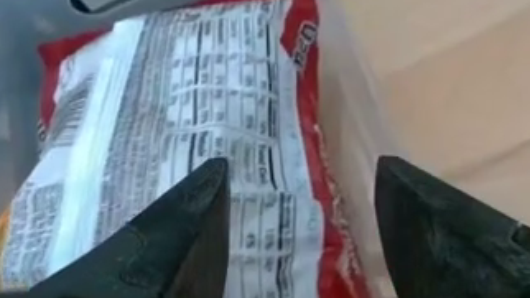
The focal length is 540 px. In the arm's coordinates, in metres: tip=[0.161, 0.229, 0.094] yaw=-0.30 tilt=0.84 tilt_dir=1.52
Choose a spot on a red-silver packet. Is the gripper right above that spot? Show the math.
Red-silver packet: at (183, 150)
Spot straight below the gripper: (331, 222)
Gap right in the image ≈ -0.039 m
Gap up in the image ≈ 0.021 m
Image right, in the arm's axes = (cos(yaw), sin(yaw)) = (cos(-0.30), sin(-0.30)) = (0.955, -0.296)
Image up, in the arm's axes = (-sin(yaw), cos(yaw)) = (0.296, 0.955)
Move = gap right · image right + gap up · image up = -0.039 · (0.955, -0.296) + 0.021 · (0.296, 0.955) = (-0.031, 0.032) m
Target = tip + move = (0.161, 0.229) + (-0.031, 0.032) = (0.130, 0.261) m
Distance to move = √((-0.031)² + 0.032²) = 0.045 m
Lined up (within 0.02 m)? 0.045 ≥ 0.02, so no
